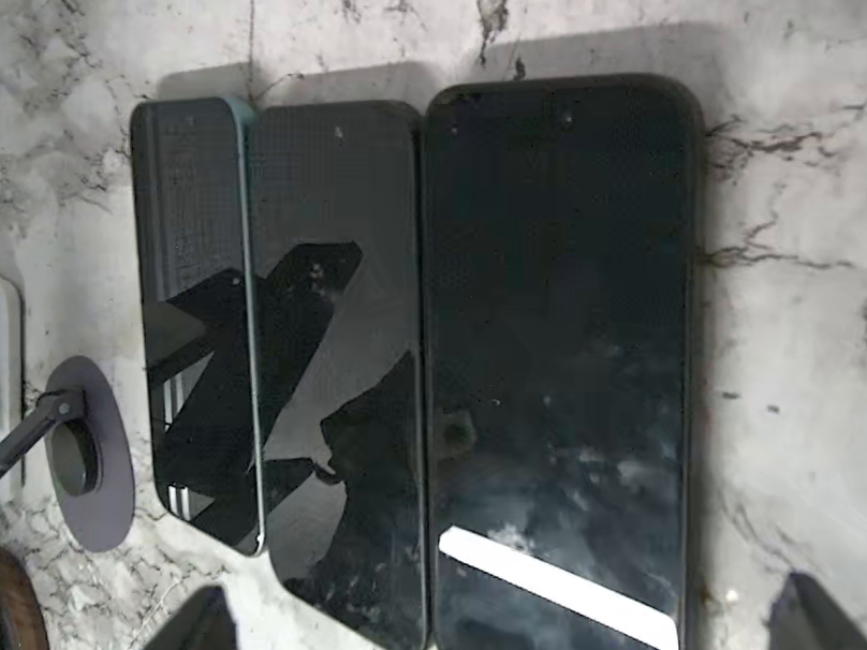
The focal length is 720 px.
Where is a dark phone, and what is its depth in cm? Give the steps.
Pixel: (180, 135)
Opposite edges: (188, 101), (204, 531)
Size in pixels = √((204 - 188)² + (531 - 101)²) = 430 px
Real size ≈ 14.4 cm
Distance from the camera = focal length × real size / size in pixels = 720 × 14.4 / 430 = 24.1 cm
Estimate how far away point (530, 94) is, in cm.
16.3
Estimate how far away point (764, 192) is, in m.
0.14
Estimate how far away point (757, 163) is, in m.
0.14
